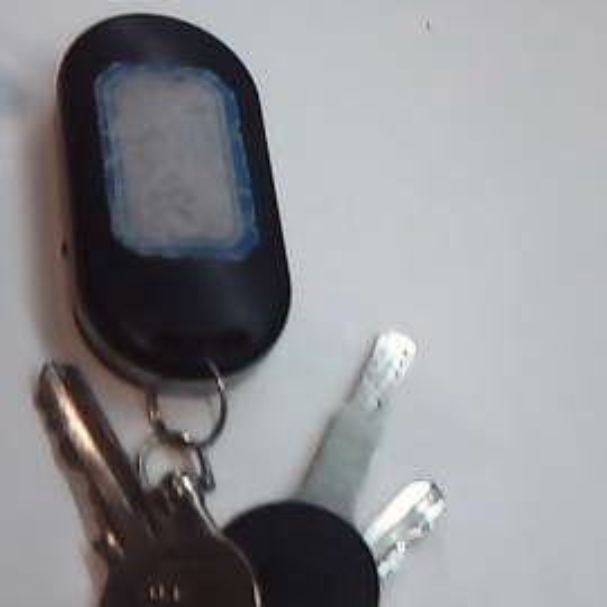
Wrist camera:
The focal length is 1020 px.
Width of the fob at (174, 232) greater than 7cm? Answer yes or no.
No.
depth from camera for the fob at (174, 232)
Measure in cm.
About 16.4cm.
